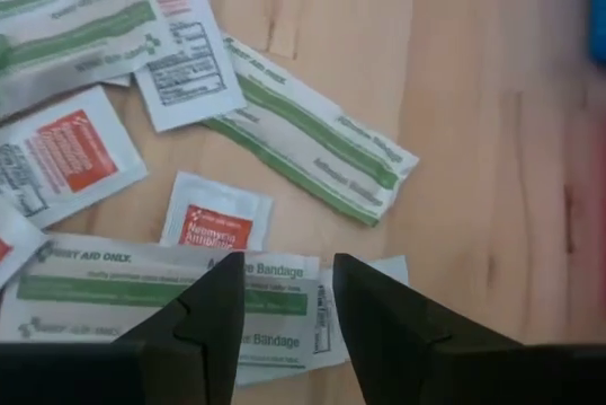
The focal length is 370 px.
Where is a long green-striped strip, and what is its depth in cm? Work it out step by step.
Position in the image: (260, 96)
Edges: (239, 81), (396, 181)
Apparent size = √((396 - 239)² + (181 - 81)²) = 186 px
Physical size ≈ 6.7 cm
Distance from the camera = focal length · physical size / apparent size = 370 · 6.7 / 186 = 13.3 cm
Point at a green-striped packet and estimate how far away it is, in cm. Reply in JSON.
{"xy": [336, 158], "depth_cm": 13.1}
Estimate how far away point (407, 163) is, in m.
0.136
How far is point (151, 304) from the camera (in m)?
0.111
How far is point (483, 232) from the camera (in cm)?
13.9
